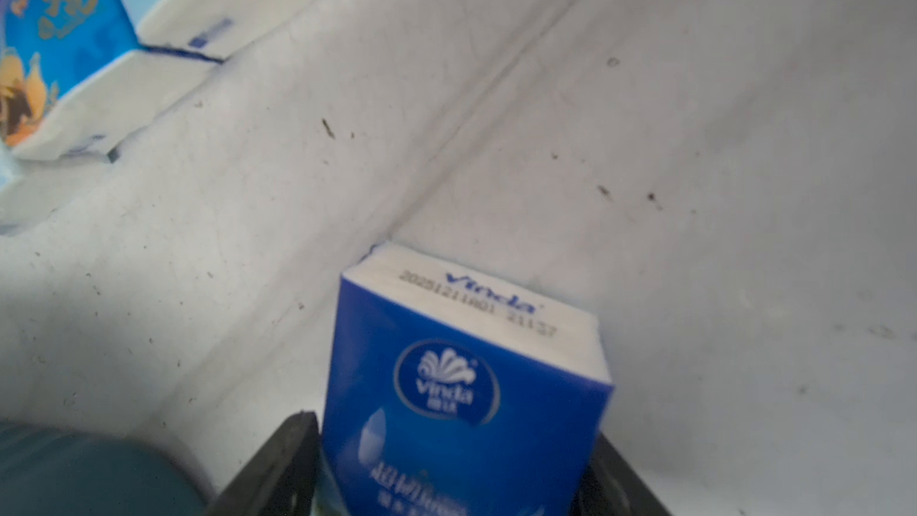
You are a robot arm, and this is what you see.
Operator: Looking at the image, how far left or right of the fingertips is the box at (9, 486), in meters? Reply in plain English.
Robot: Taken left-right from the claw, the box at (9, 486) is located 0.129 m left.
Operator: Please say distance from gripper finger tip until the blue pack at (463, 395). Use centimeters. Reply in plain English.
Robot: From the fingertips, the distance to the blue pack at (463, 395) comes to 3.1 cm.
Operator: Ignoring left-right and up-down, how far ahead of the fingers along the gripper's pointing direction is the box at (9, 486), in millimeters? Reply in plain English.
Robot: To be level with the box at (9, 486), the gripper must still advance 8 mm.
